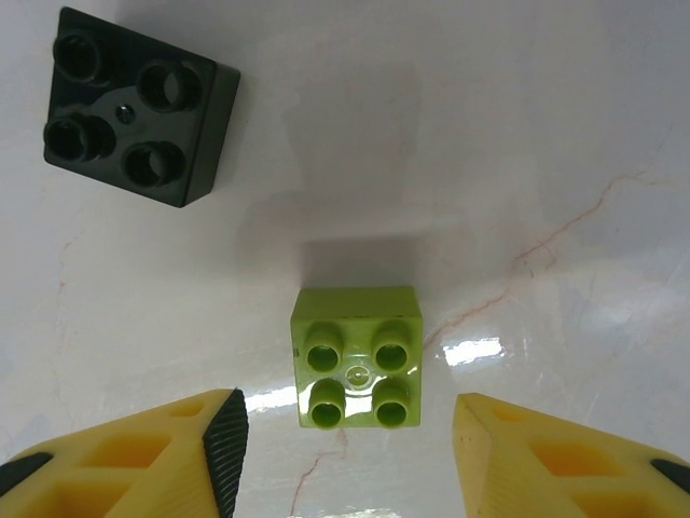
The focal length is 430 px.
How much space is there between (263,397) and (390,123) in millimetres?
88

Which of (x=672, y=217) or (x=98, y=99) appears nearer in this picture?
(x=98, y=99)

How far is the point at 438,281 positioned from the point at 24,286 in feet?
0.39

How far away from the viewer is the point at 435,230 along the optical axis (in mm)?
111

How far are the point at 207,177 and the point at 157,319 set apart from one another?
0.156 feet

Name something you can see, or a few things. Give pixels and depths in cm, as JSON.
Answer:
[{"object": "small black brick", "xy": [136, 107], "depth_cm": 8.6}, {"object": "small lime four-stud brick", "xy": [356, 360], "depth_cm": 10.2}]

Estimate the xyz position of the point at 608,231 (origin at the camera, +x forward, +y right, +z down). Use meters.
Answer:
(0.110, 0.069, -0.007)

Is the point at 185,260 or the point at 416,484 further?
the point at 416,484

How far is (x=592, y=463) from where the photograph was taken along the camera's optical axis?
0.07 m

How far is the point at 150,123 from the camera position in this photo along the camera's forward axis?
0.09 m

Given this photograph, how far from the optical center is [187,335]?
12.4 centimetres

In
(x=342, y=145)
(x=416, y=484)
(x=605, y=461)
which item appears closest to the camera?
(x=605, y=461)

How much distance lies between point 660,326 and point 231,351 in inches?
4.82

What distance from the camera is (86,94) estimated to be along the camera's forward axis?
0.09m

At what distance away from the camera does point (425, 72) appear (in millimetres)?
99

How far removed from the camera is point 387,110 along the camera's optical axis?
102mm

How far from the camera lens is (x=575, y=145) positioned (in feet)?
0.34

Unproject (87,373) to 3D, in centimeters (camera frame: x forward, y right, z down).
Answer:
(13.0, -7.9, 3.5)
